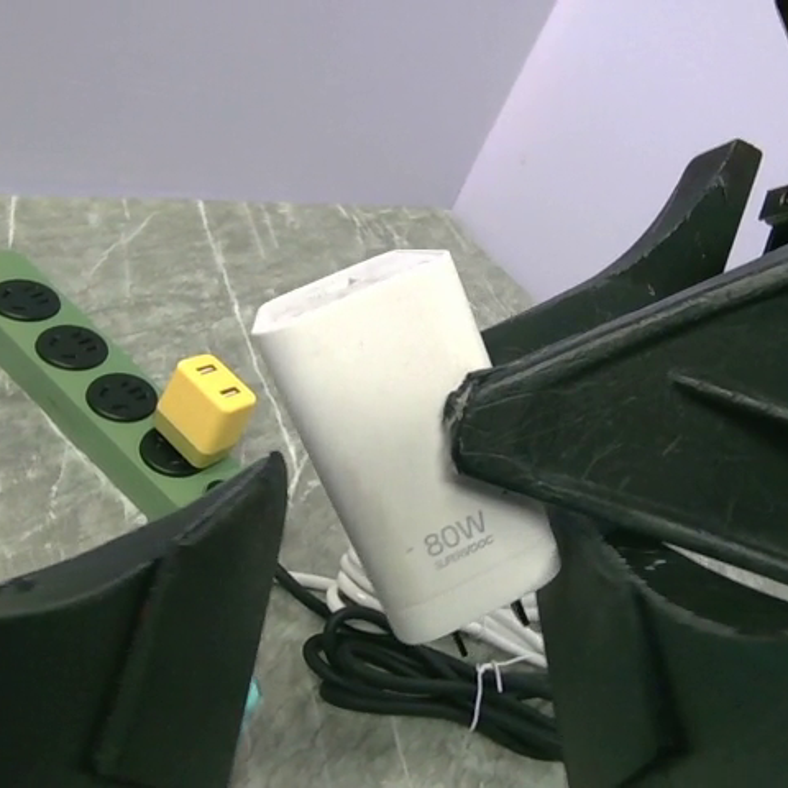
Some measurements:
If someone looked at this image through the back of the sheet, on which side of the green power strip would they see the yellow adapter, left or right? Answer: left
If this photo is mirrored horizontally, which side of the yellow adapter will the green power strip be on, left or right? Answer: right
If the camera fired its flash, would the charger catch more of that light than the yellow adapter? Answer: yes
